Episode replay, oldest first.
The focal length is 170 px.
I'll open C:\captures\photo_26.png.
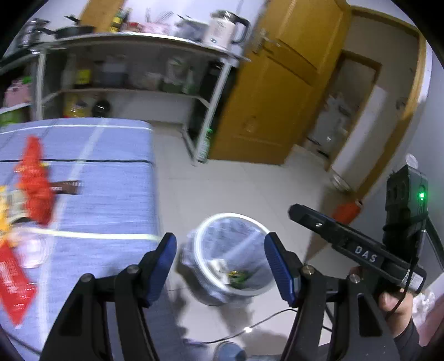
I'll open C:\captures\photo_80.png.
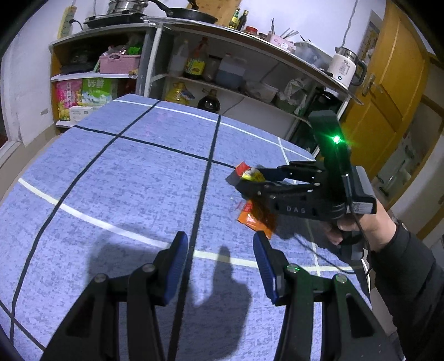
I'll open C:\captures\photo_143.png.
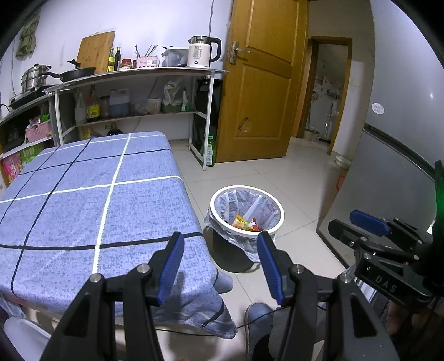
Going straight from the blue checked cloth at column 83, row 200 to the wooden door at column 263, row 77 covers 1382 mm.
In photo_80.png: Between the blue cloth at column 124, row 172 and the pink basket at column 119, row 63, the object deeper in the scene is the pink basket.
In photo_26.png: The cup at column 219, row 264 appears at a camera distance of 522 mm.
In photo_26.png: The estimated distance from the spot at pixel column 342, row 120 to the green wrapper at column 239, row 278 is 3760 mm.
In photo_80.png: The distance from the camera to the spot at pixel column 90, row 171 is 175 mm.
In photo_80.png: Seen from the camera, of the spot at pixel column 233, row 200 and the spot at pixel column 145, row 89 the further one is the spot at pixel column 145, row 89.
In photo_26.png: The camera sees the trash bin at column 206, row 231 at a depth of 436 mm.
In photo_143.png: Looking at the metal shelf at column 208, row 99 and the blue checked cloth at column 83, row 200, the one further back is the metal shelf.
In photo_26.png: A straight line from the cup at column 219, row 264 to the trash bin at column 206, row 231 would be 164 mm long.
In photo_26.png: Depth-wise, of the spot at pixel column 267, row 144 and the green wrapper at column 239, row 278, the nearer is the green wrapper at column 239, row 278.
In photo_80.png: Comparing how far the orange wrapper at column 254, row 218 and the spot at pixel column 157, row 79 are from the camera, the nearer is the orange wrapper at column 254, row 218.
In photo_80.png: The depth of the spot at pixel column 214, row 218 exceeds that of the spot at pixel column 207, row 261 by 39 mm.
